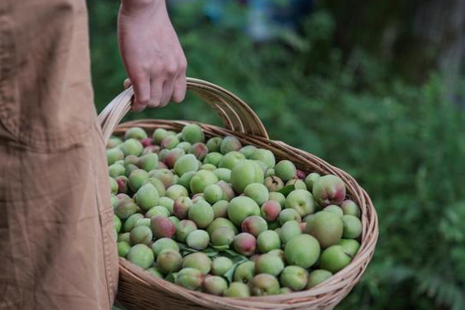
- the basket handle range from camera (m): 1.3
